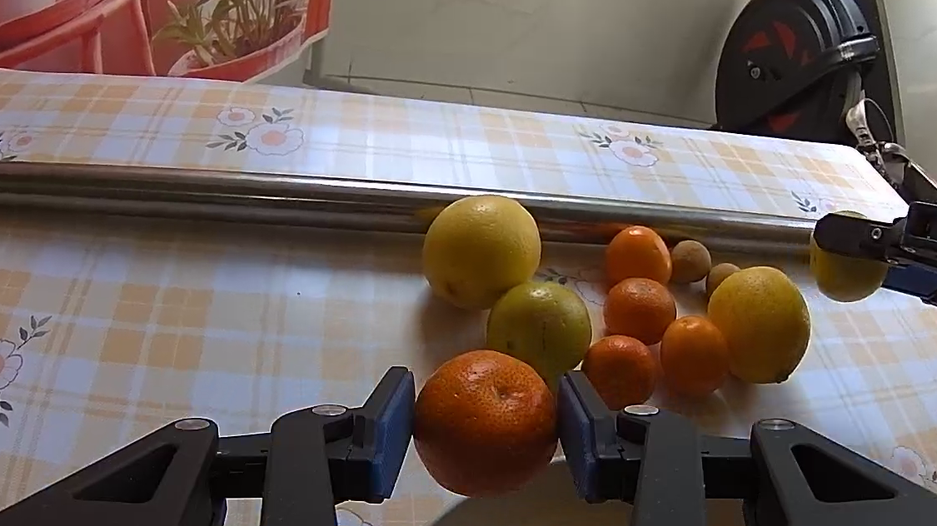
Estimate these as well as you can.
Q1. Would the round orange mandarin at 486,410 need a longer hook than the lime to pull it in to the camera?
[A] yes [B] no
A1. B

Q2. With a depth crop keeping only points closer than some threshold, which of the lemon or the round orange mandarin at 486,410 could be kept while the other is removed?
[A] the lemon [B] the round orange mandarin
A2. B

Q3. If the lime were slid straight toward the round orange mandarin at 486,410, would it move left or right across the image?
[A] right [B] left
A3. B

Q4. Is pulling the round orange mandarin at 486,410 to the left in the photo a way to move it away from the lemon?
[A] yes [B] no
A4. A

